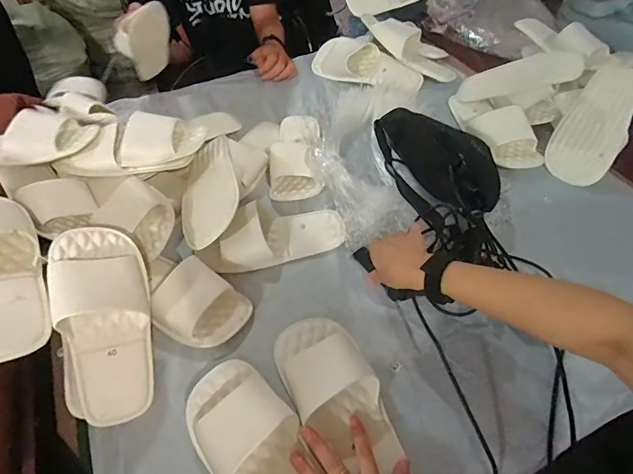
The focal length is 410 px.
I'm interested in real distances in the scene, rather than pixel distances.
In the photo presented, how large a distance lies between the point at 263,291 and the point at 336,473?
26.1cm

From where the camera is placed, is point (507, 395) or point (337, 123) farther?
point (337, 123)

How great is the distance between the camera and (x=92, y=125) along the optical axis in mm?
701

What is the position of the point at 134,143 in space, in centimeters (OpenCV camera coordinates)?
(-29.9, -15.4, 67.7)

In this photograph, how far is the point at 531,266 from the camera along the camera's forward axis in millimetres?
592

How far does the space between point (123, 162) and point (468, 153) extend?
57.2 centimetres

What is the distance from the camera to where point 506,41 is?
1.12 metres

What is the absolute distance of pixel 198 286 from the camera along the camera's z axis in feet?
1.90

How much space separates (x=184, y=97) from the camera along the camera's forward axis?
0.95m

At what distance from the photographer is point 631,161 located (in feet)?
2.34

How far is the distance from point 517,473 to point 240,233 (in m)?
0.46

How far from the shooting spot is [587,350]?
370 millimetres

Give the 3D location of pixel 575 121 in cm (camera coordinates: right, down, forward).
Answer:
(48.3, -21.5, 73.2)

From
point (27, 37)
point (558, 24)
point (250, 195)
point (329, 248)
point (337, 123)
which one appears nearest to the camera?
point (329, 248)

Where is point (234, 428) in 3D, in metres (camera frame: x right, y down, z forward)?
(-0.091, 0.213, 0.468)

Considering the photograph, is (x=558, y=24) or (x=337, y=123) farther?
(x=558, y=24)

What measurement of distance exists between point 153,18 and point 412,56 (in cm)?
58.1

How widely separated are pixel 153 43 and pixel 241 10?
1.640ft

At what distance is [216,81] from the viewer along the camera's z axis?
998 millimetres

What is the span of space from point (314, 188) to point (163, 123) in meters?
0.28

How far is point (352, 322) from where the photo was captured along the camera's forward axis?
1.875ft

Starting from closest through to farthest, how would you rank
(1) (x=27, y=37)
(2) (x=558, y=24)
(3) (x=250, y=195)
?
(3) (x=250, y=195)
(2) (x=558, y=24)
(1) (x=27, y=37)

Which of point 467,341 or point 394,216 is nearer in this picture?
point 467,341
